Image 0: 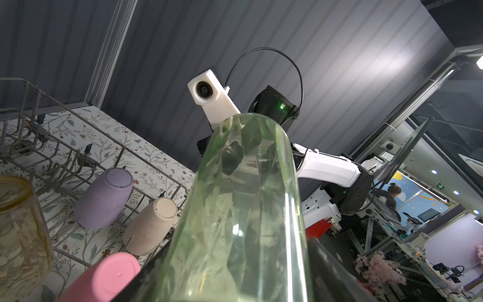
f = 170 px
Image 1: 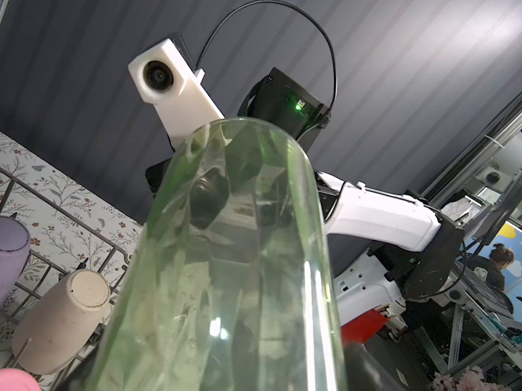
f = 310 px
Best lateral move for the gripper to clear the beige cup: right.
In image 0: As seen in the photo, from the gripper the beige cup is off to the left.
